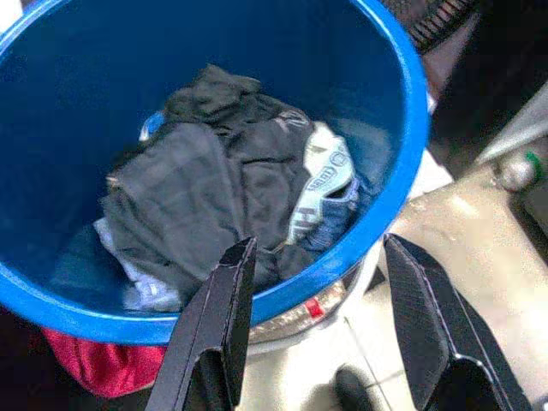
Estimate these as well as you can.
A straight line from the surface at [471, 332] to the surface at [417, 122] would be 16.0 cm long.
The z-distance from the camera to the surface at [115, 285] is 28.5 cm.
Relative to the surface at [192, 252], the surface at [493, 128] is further back by 34.2 cm.
The depth of the surface at [471, 332] is 7.1 cm.
Given the surface at [14, 310] and the surface at [417, 122], the farther one from the lens is the surface at [417, 122].
In camera coordinates, the surface at [295, 398] has a depth of 64.3 cm.
